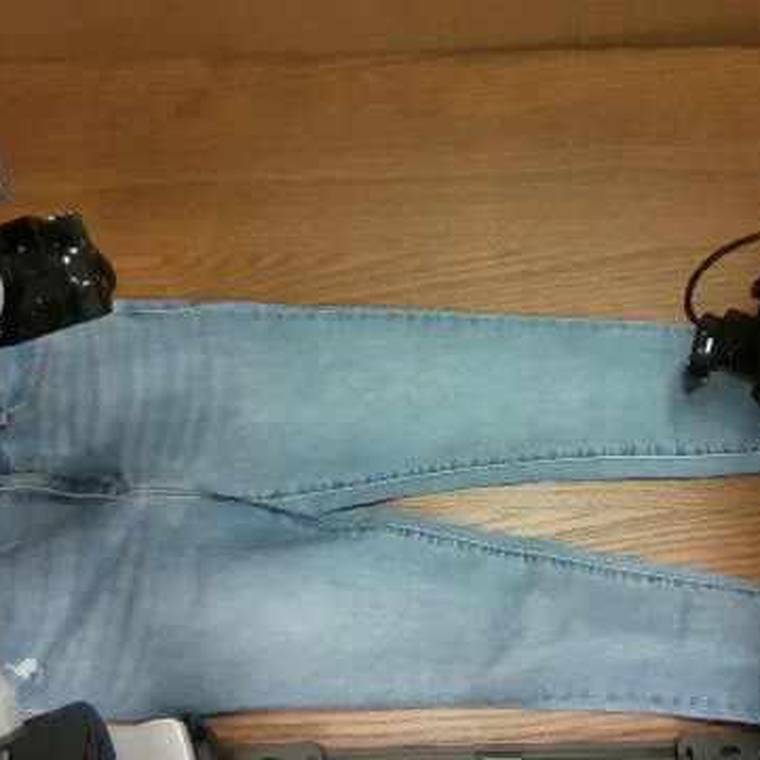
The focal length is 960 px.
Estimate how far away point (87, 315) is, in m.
0.589
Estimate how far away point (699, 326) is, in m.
0.882
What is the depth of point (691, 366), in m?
0.868
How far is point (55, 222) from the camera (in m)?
0.591
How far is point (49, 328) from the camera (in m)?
0.577
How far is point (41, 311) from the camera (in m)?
0.570
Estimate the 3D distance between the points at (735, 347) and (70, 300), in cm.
55.3
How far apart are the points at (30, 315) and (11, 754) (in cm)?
28.0
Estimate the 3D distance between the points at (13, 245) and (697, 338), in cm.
57.2
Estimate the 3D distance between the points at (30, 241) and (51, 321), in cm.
4.8
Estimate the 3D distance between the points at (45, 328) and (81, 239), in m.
0.059
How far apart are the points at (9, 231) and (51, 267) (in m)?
0.033
